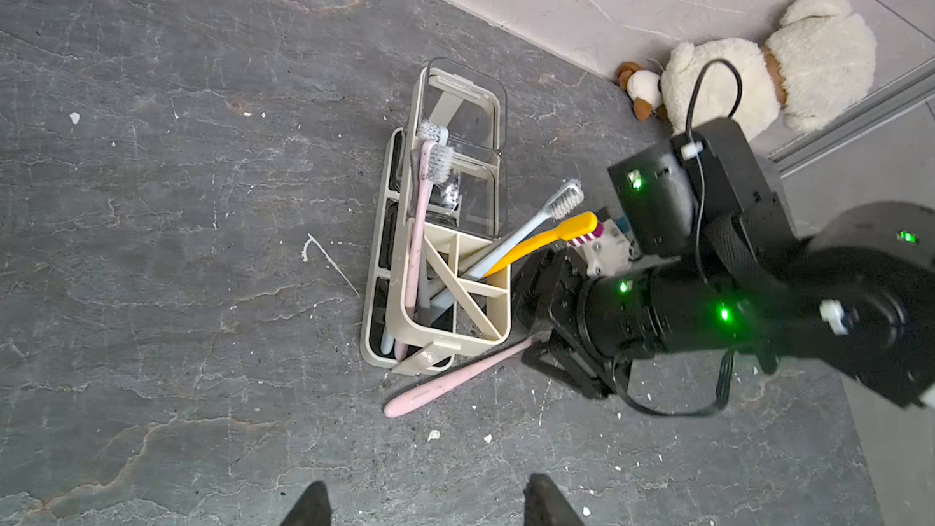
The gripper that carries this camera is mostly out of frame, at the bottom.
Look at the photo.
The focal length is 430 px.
To grab the toothbrush at x=455, y=380, do I steer left or right?
right

fingertips to the toothbrush at x=455, y=380, forward component along the gripper's pointing direction only?
23.5cm

